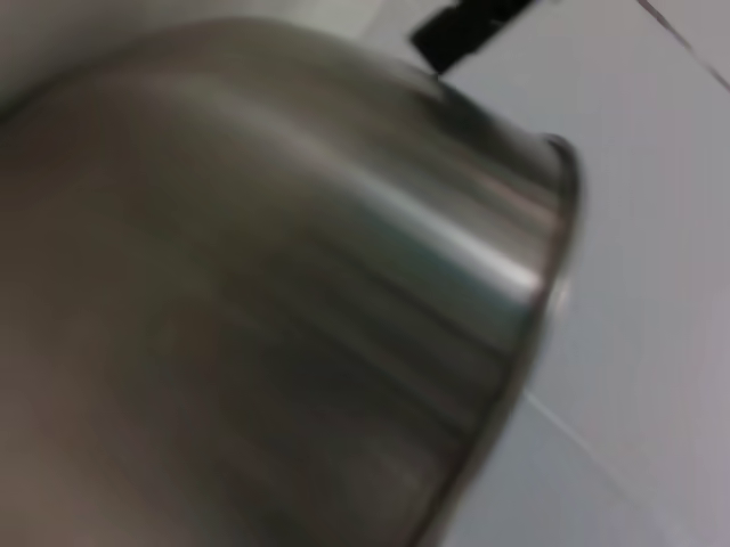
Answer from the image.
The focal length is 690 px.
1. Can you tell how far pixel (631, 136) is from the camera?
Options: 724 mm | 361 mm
724 mm
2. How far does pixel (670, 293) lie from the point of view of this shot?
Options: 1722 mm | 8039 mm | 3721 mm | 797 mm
797 mm
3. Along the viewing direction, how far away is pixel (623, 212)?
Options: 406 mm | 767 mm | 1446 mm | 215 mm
767 mm
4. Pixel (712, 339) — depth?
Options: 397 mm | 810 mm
810 mm
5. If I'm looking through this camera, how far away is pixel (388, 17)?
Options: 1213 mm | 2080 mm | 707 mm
707 mm
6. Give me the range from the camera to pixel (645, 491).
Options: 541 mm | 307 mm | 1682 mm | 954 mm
954 mm
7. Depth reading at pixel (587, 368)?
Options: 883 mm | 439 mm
883 mm
